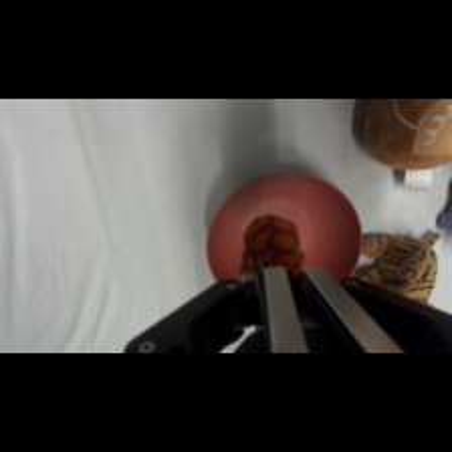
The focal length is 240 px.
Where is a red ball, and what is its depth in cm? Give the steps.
Pixel: (273, 241)
Edges: (246, 243), (300, 245)
Span in the image = sqrt((300 - 246)^2 + (245 - 243)^2) = 54 px
True span: about 3.2 cm
Distance from the camera = focal length * true span / span in the image = 240 * 3.2 / 54 = 14.2 cm
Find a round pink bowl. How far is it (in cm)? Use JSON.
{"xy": [325, 216], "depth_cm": 30.4}
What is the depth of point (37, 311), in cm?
38.4
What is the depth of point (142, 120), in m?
0.294
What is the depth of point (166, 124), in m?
0.294
